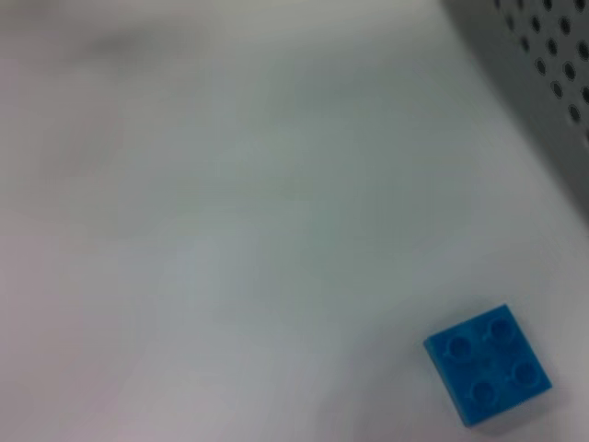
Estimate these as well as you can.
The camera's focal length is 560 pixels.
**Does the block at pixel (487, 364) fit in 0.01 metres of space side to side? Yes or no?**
No

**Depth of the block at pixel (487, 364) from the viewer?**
0.193 metres

